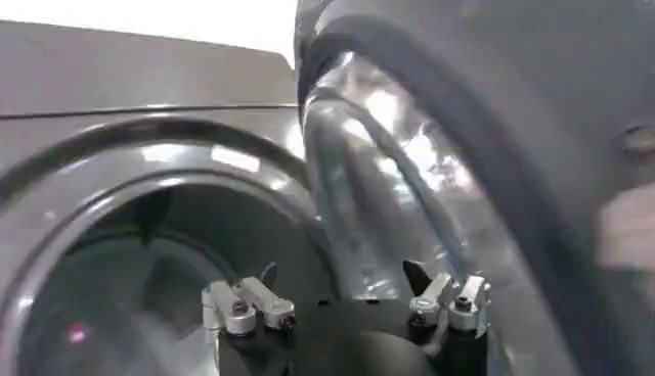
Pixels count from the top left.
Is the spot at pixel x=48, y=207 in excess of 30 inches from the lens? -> no
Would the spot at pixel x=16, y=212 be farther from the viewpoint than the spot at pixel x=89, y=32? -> no
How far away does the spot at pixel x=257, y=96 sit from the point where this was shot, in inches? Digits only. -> 22.9
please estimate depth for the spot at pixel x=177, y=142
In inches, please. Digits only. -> 18.2
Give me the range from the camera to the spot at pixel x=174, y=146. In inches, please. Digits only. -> 17.7
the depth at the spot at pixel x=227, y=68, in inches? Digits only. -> 22.4
